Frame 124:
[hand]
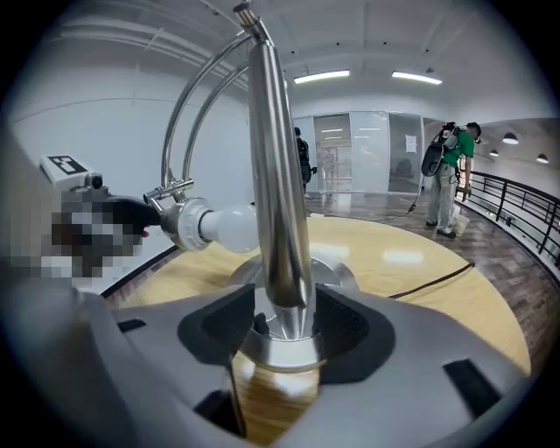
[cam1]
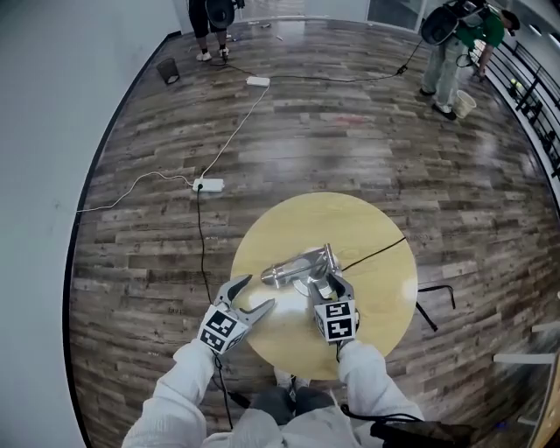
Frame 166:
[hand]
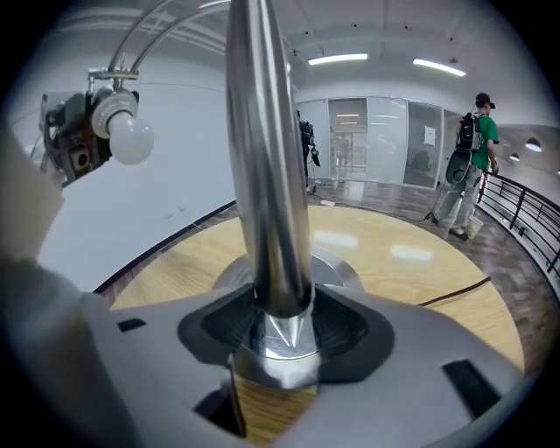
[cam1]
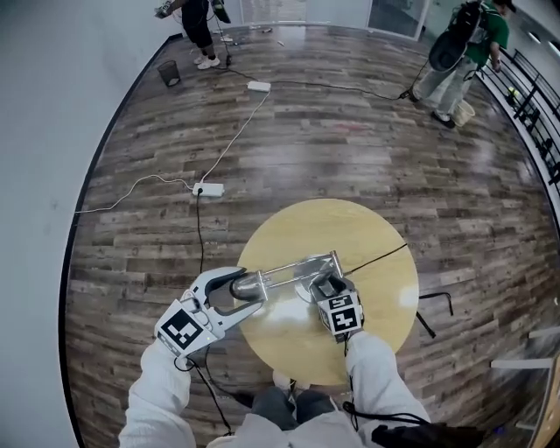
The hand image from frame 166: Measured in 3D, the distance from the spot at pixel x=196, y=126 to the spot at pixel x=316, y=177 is 3.70 m.
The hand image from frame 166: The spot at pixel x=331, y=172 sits 3.98 m from the camera.
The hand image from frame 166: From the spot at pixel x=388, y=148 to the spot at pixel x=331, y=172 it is 1.86 m.
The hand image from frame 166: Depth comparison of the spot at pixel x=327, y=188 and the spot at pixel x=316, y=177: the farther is the spot at pixel x=316, y=177.
